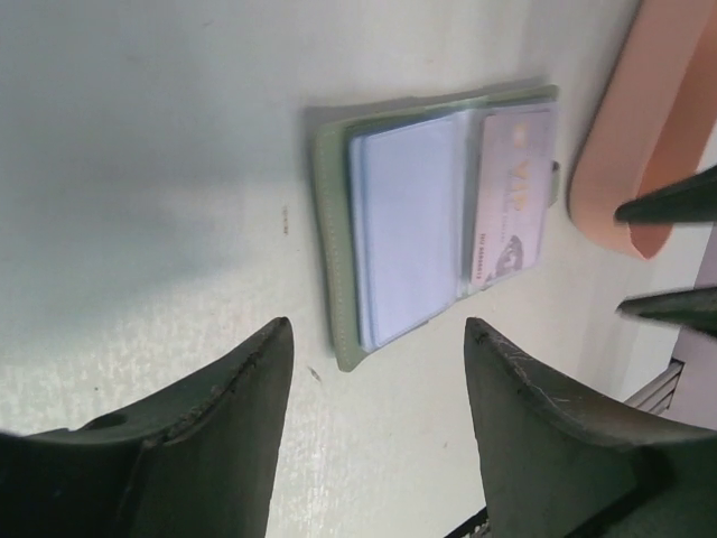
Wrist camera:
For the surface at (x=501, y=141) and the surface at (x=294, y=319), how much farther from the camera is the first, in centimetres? ~3.8 centimeters
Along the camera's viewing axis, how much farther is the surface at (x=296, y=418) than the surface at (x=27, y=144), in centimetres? ~8.7 centimeters
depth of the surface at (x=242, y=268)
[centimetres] ~17.1 centimeters
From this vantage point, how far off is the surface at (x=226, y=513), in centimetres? ~8.7 centimeters
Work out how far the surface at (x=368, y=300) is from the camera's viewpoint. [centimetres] ~20.6 centimeters
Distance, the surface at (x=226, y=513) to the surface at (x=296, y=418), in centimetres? ~12.4 centimeters
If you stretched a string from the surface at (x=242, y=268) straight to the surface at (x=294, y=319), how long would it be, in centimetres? ~3.3 centimeters
